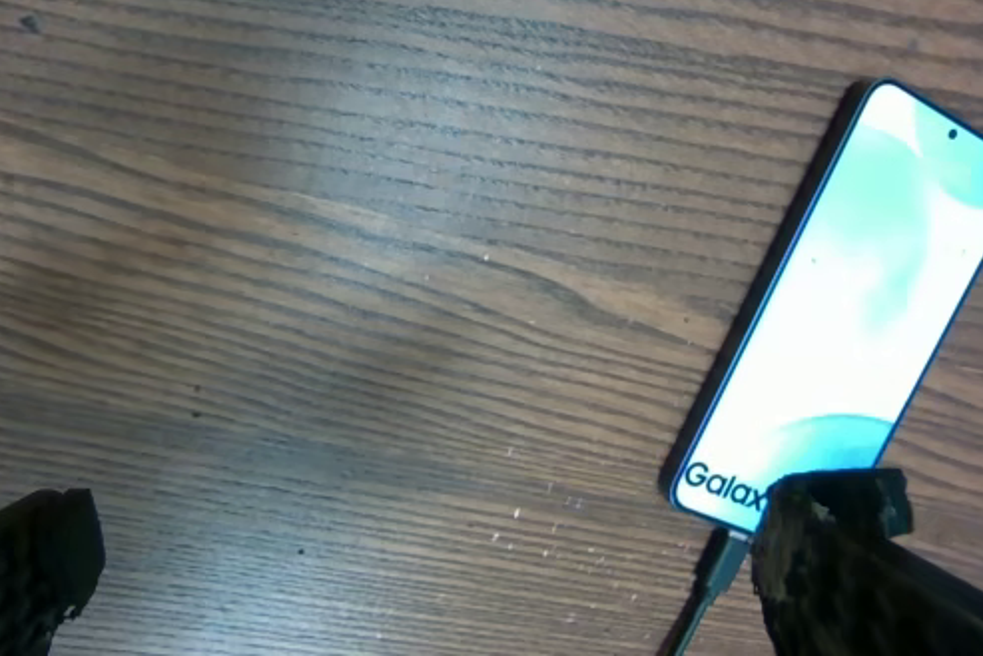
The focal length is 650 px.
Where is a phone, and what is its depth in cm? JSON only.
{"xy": [912, 186], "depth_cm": 21.6}
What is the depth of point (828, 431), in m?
0.228
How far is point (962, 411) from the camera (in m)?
0.249
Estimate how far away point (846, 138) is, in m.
0.209
